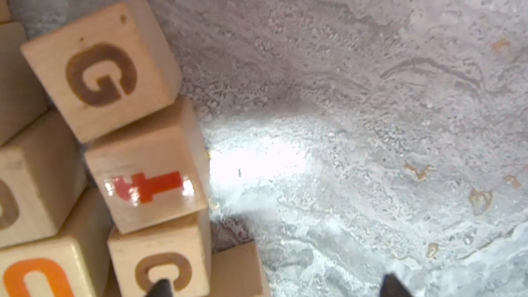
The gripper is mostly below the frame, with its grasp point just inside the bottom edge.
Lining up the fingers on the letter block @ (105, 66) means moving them 0.05 m left and 0.06 m up.
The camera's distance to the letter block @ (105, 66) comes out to 0.09 m.
